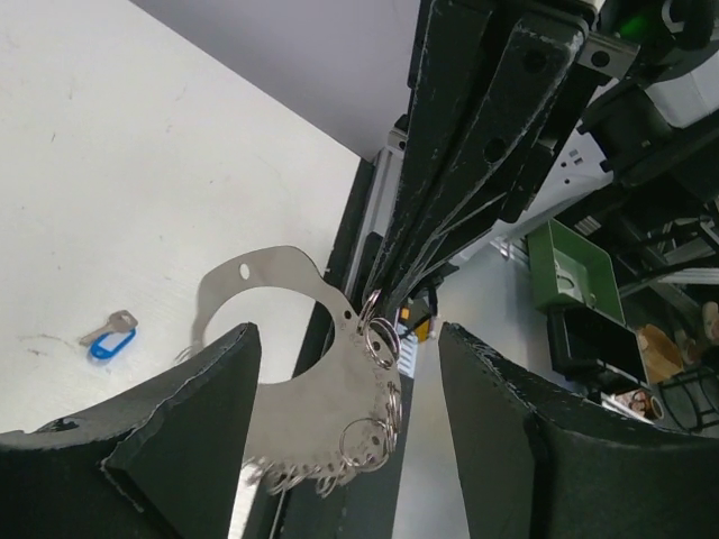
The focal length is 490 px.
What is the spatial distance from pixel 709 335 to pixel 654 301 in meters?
0.356

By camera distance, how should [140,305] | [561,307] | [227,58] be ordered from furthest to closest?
[561,307] → [227,58] → [140,305]

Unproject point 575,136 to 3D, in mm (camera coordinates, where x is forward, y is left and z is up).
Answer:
(443, -197, 121)

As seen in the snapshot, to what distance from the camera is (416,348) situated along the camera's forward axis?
67.7 centimetres

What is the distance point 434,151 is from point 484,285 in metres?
0.673

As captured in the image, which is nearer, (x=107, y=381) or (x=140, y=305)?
(x=107, y=381)

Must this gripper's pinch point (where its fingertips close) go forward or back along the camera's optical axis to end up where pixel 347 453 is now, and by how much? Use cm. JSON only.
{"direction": "forward", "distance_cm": 8.3}

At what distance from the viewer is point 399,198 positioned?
0.201 m

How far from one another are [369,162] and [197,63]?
0.325 metres

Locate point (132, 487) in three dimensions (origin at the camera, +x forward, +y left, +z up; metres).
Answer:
(0.063, 0.030, -0.029)

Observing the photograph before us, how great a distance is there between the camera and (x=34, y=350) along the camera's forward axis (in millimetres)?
418

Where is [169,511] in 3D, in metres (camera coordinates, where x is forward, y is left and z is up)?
(0.075, 0.030, -0.038)

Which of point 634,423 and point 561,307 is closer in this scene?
point 634,423

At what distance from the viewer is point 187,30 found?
2.444ft

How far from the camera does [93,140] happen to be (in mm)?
550

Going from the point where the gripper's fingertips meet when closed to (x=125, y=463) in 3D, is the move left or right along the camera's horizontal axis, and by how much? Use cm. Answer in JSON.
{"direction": "left", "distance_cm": 2.7}

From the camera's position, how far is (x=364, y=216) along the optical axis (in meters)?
0.756

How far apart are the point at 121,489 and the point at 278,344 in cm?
50.5

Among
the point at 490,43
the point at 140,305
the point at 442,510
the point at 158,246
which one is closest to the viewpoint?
the point at 490,43

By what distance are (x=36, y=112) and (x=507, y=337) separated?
0.715 m

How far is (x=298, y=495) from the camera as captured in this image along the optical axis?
489 mm

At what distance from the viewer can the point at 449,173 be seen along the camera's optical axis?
192mm

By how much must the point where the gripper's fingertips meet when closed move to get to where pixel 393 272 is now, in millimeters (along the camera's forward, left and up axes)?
(56, -17, 19)

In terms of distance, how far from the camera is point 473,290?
0.809 meters

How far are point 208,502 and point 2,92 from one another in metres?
0.599

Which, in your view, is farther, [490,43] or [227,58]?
[227,58]

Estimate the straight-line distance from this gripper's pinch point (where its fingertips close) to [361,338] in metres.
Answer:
0.072
